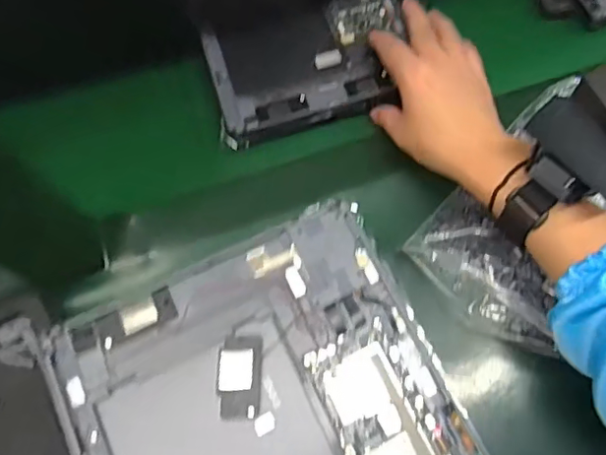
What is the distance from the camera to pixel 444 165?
1.199ft

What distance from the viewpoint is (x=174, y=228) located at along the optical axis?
433mm

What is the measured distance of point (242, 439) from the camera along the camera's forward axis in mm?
289

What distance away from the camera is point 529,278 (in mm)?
379

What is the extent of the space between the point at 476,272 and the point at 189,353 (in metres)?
0.20

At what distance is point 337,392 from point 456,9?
0.40 meters

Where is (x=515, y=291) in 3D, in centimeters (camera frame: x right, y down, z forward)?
(15.4, 4.7, 38.6)

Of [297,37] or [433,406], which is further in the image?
[297,37]

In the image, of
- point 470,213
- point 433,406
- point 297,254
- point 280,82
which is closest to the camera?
point 433,406

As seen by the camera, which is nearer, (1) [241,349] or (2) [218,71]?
(1) [241,349]

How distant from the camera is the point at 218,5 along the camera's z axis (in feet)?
1.64

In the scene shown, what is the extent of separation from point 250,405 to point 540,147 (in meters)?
0.22

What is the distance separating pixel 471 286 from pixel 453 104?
0.13 metres

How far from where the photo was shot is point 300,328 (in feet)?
0.99

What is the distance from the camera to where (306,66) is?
1.523ft

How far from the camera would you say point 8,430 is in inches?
15.38

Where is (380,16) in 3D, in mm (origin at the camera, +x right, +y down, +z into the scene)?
(68, -182, 474)

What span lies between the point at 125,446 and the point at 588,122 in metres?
0.30

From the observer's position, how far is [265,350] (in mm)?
301

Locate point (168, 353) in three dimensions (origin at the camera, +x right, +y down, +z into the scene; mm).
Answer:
(-64, 63, 306)

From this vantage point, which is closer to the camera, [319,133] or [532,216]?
[532,216]

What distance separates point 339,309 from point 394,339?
0.108 ft

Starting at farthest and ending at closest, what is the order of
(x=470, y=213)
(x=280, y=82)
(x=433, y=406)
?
(x=280, y=82), (x=470, y=213), (x=433, y=406)
